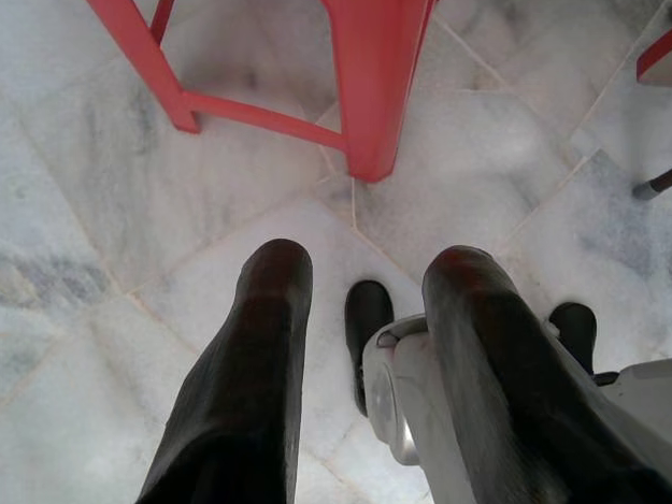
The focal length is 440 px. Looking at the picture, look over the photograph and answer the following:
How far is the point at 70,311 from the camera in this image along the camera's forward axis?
650mm

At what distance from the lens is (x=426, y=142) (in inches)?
25.64

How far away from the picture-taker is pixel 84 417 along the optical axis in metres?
0.65

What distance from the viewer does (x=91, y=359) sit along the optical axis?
64.9cm

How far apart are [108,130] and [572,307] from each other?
28.93 inches

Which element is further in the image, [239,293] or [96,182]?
[96,182]

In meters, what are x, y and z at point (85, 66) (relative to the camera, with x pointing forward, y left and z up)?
(0.654, 0.376, 0.279)

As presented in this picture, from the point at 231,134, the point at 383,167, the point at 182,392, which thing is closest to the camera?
the point at 182,392

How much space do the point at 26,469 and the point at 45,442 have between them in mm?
49

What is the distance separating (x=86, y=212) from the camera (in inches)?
25.66

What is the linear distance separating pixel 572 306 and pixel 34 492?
0.84 metres

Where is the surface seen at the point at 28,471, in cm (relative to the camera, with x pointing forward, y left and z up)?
(65.1, 45.7, -32.6)

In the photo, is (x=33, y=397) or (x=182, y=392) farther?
(x=33, y=397)

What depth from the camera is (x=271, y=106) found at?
25.47 inches

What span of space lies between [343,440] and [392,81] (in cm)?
50.7

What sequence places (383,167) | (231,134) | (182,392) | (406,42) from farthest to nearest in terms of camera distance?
1. (231,134)
2. (383,167)
3. (406,42)
4. (182,392)

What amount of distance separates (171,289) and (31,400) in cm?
26.7

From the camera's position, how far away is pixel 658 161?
64.9 cm

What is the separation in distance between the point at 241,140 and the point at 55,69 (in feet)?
0.99

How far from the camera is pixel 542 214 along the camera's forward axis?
2.132ft

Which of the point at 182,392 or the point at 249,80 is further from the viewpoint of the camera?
the point at 249,80

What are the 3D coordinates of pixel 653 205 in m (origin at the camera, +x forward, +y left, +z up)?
(0.647, -0.472, 0.069)

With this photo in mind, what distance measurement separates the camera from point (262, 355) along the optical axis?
0.212 feet
